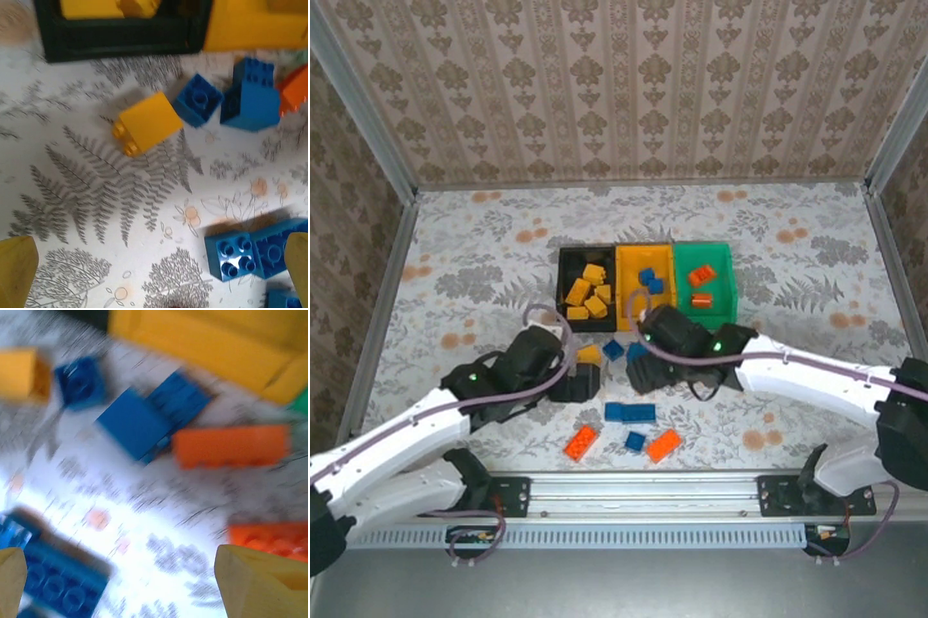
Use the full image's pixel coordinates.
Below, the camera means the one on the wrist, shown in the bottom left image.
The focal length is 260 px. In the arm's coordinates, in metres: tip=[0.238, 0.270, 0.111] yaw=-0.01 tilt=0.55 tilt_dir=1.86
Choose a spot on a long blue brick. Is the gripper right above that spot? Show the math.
Long blue brick: pixel (52, 575)
Where the gripper would land: (142, 519)
Error right in the image ~ -0.063 m
Error up in the image ~ -0.037 m
Image right, in the arm's axes = (cos(yaw), sin(yaw)) = (cos(-0.01), sin(-0.01)) = (1.000, -0.010)
Image up, in the arm's axes = (-sin(yaw), cos(yaw)) = (0.010, 1.000)
Move = error right * image right + error up * image up = -0.063 * (1.000, -0.010) + (-0.037) * (0.010, 1.000) = (-0.063, -0.036) m
Goal = tip + move = (0.238, 0.270) + (-0.063, -0.036) = (0.175, 0.234) m
Distance to move = sqrt((-0.063)**2 + (-0.036)**2) = 0.073 m
Lined up (within 0.02 m)? 0.073 >= 0.02, so no
